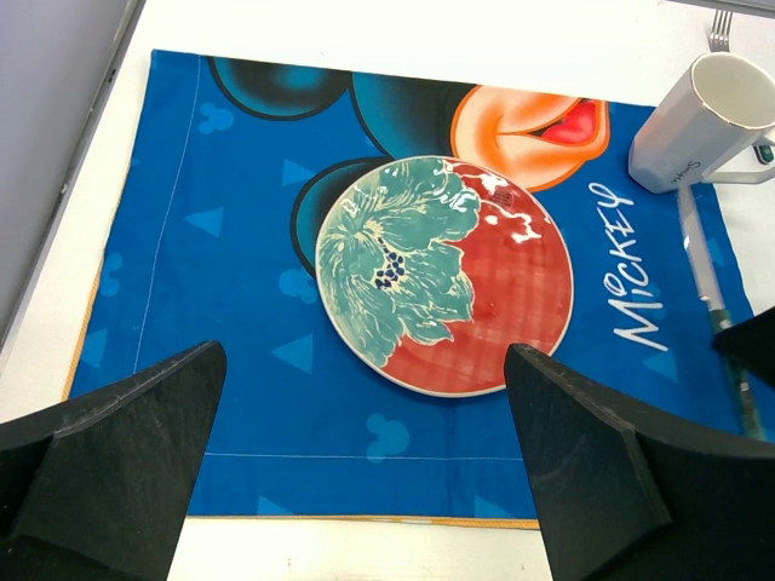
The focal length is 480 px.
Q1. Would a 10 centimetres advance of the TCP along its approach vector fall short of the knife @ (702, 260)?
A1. Yes

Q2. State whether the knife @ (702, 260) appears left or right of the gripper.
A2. Right

